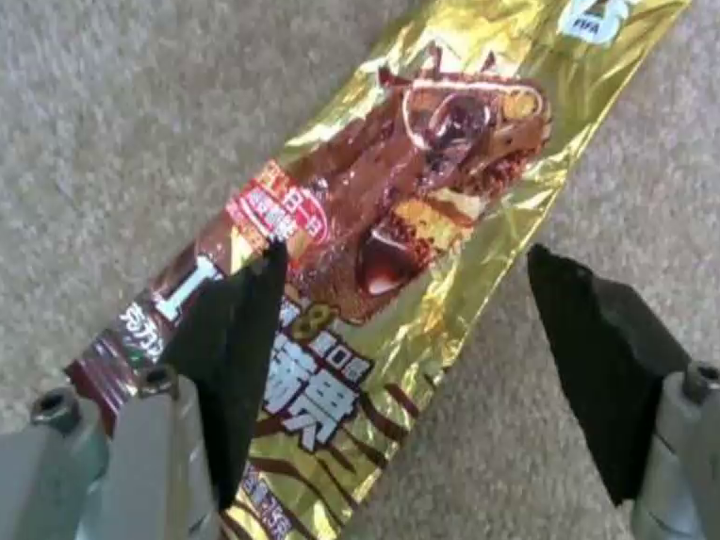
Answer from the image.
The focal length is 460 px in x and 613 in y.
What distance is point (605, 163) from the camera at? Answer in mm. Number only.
153
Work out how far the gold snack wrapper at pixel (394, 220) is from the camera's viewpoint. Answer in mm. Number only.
129
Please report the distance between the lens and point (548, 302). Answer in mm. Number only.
120
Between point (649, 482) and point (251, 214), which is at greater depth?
point (251, 214)
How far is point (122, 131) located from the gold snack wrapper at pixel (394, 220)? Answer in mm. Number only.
81
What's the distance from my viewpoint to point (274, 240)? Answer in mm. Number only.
129
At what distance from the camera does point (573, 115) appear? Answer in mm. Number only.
138
